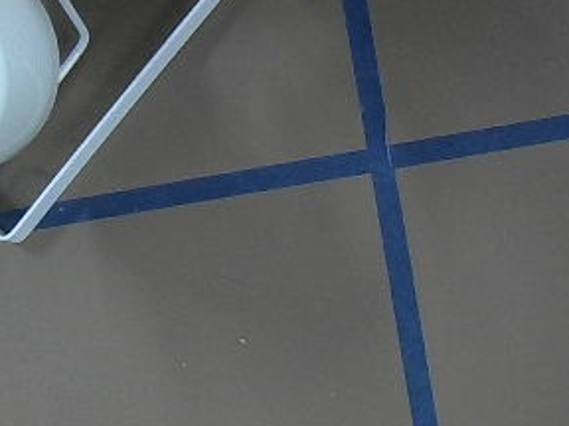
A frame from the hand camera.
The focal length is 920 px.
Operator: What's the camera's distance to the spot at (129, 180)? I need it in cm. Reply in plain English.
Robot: The z-distance from the camera to the spot at (129, 180) is 38.1 centimetres.
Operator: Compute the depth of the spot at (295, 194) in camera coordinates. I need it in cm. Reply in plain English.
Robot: The range from the camera to the spot at (295, 194) is 37.6 centimetres.
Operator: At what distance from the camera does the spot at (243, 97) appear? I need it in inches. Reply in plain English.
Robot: The spot at (243, 97) sits 15.0 inches from the camera.
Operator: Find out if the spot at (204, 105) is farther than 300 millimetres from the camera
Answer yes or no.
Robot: Yes
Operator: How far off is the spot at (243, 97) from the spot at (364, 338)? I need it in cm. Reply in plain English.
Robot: Going straight from the spot at (364, 338) to the spot at (243, 97) covers 11.0 centimetres.
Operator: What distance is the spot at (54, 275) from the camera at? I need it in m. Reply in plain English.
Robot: The spot at (54, 275) appears at a camera distance of 0.379 metres.
